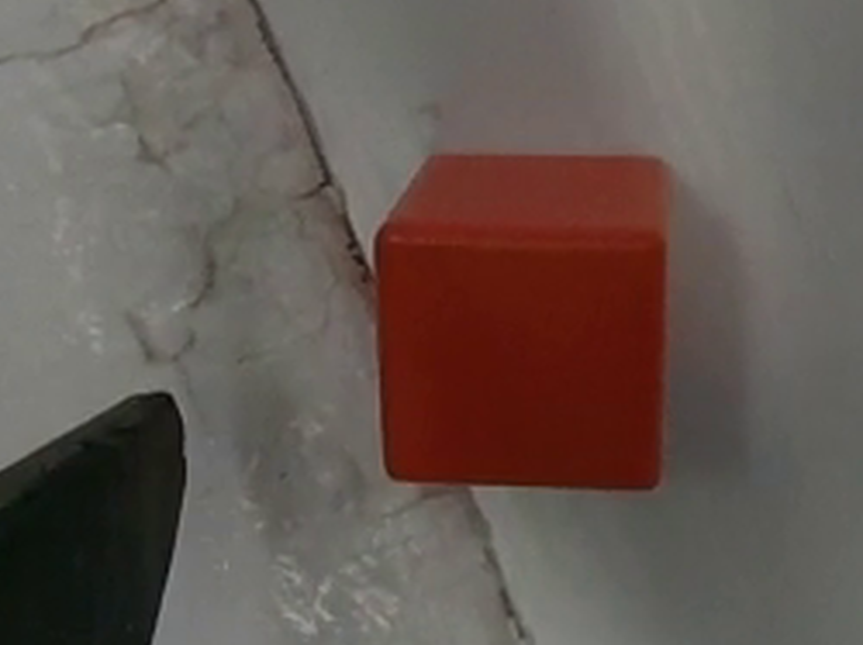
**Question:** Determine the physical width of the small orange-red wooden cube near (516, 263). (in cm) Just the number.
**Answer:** 3.0

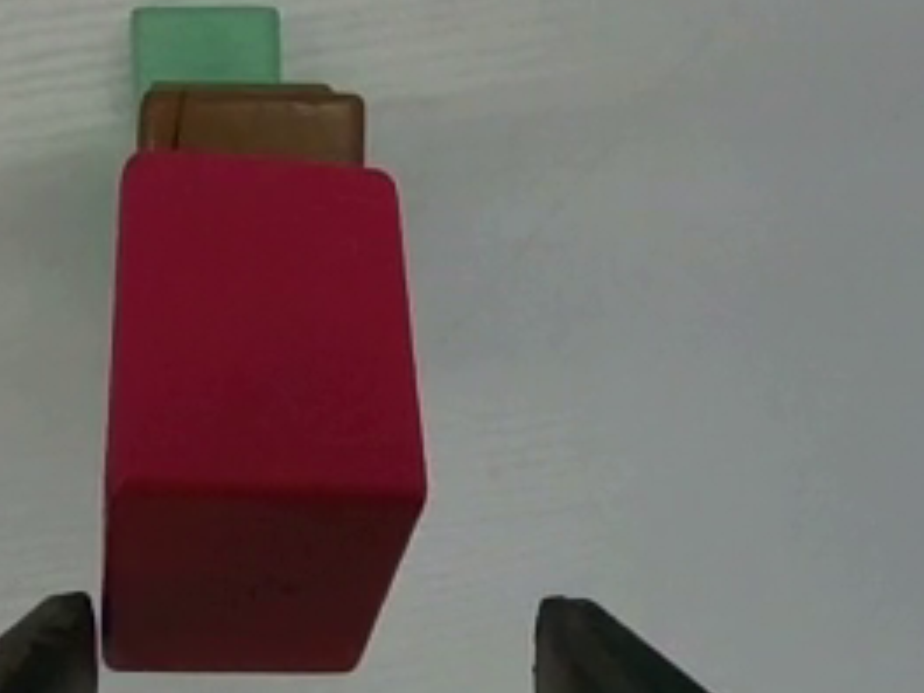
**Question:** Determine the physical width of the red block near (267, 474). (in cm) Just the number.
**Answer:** 3.0

